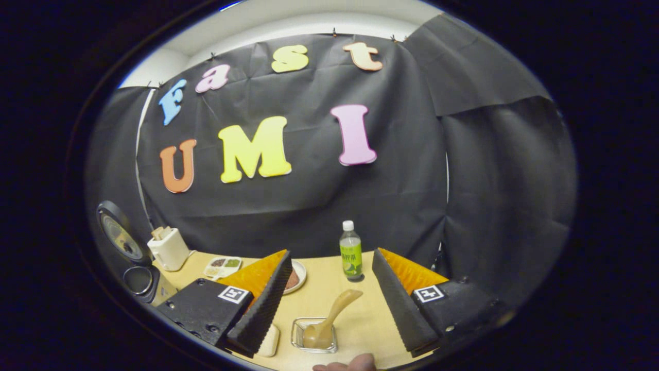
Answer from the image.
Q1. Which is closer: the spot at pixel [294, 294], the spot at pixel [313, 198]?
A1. The spot at pixel [294, 294], I think.

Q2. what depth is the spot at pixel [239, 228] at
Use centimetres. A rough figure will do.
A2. Maybe 67cm.

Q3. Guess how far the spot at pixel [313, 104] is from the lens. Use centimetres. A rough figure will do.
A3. Maybe 66cm.

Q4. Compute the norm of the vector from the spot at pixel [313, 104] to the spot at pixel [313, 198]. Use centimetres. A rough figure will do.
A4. About 48cm, straight-line.

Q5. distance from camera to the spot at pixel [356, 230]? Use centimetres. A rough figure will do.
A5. Close to 71cm.

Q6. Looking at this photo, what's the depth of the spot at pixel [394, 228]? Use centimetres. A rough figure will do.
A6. It's roughly 71cm from the lens.

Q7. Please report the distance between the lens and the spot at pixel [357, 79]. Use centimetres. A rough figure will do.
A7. 65cm or so.

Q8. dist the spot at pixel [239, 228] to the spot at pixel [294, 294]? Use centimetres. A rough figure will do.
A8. Roughly 46cm in a straight line.

